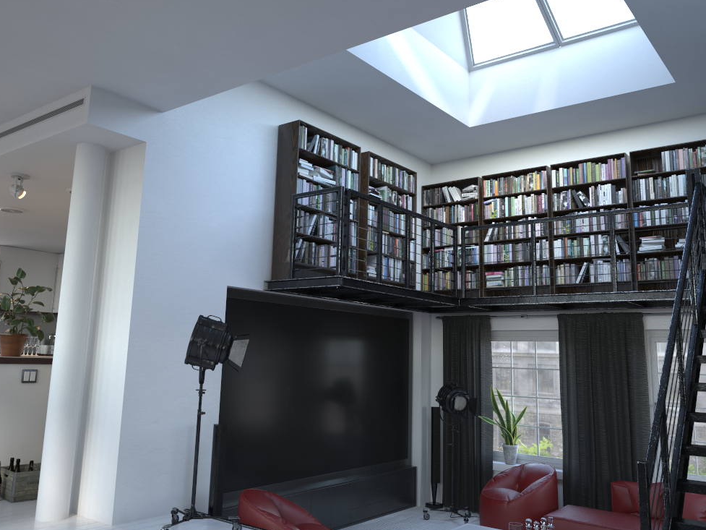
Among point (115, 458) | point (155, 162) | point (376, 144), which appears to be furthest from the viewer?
point (376, 144)

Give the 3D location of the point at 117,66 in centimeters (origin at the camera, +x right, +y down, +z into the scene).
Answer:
(-171, -144, 457)

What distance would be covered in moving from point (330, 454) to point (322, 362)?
1.00 metres

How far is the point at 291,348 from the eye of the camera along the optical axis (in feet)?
21.9

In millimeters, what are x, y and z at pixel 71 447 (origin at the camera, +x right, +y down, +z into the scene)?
(-2208, 1425, 5066)

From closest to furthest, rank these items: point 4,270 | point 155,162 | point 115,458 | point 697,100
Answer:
point 115,458 → point 155,162 → point 697,100 → point 4,270

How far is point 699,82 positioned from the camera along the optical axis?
618cm

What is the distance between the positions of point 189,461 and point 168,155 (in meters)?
2.60

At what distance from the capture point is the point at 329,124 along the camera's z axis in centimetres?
725

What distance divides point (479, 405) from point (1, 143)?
19.6 ft

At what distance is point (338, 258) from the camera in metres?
5.75

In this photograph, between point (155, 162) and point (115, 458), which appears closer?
point (115, 458)

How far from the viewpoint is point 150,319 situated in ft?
17.1

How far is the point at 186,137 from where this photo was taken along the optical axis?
18.4 feet

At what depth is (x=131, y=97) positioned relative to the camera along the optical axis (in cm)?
513

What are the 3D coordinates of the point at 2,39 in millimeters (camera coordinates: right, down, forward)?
(-2345, -1508, 4202)

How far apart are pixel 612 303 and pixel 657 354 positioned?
71cm

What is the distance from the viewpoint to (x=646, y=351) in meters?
7.15

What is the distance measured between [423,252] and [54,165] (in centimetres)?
468

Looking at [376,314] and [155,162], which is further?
[376,314]

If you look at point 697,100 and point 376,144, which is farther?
point 376,144

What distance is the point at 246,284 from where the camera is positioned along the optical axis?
19.9 ft

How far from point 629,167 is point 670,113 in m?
0.70
